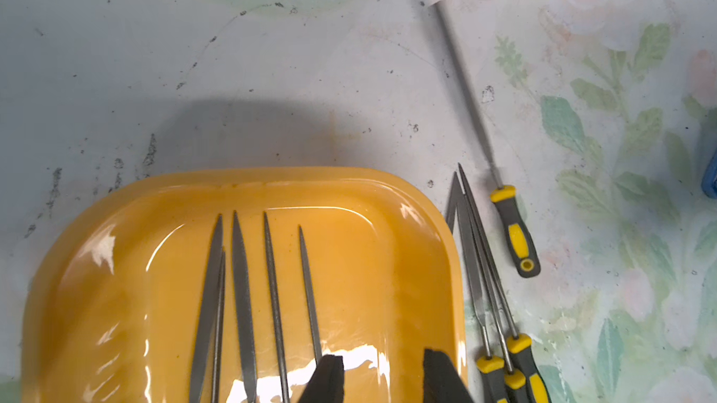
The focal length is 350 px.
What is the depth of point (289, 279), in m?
0.205
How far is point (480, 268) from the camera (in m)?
0.242
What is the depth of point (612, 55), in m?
0.287
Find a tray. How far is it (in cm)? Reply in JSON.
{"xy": [115, 294], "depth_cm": 16.8}
